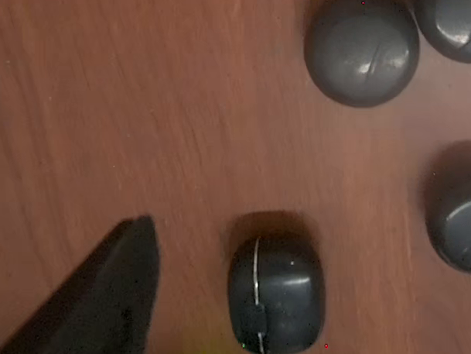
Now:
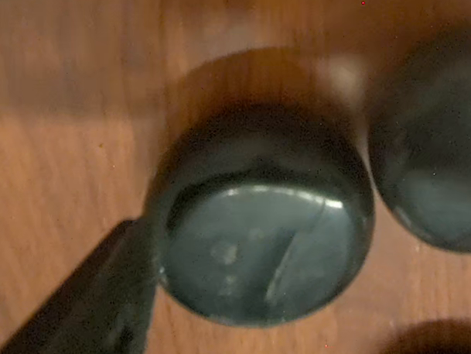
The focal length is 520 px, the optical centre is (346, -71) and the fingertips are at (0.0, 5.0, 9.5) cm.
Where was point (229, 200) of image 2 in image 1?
[343, 26]
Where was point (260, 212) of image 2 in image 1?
[359, 32]
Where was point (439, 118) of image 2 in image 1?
out of view
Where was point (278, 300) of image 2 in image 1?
[372, 83]
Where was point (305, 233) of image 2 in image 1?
[382, 41]
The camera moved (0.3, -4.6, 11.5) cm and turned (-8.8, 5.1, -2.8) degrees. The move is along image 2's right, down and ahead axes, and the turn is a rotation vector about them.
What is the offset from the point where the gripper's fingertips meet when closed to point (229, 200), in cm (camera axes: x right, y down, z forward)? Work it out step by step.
In image 1: (343, 26)
Lens distortion: small
Without the rotation = (343, 26) rotated by (8.8, -5.1, 2.8) degrees = (294, -56)
Disparity in y = -56 - 200 = -256 px
Pixels from centre = -56 - (-71) = 15 px
Depth = (focal length · move down - pixels from centre · move ahead) / disparity = (520 · (-4.6) - 15 · 11.5) / (-256) = (-2392 - 172.5) / (-256) = -2564.5 / (-256) = 10.0 cm
Right of the camera ≈ -2.2 cm
Down from the camera ≈ 4.9 cm
From the fingertips = (right, down, depth) - fingertips = (-2.2, 4.9, 10.0) - (0.0, 5.0, 9.5) = (-2.2, -0.1, 0.5) cm
Between the fingers? maybe
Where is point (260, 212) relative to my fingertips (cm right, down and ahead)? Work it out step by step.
In image 1: (359, 32)
Lens distortion: small
Without the rotation = (359, 32) rotated by (8.8, -5.1, 2.8) degrees = (310, -50)
Disparity in y = -50 - 212 = -262 px
Pixels from centre = -50 - (-71) = 21 px
Depth = (focal length · move down - pixels from centre · move ahead) / disparity = (520 · (-4.6) - 21 · 11.5) / (-262) = (-2392 - 241.5) / (-262) = -2633.5 / (-262) = 10.1 cm
Right of the camera ≈ -1.7 cm
Down from the camera ≈ 5.2 cm
From the fingertips = (right, down, depth) - fingertips = (-1.7, 5.2, 10.1) - (0.0, 5.0, 9.5) = (-1.7, 0.2, 0.6) cm
Between the fingers? yes
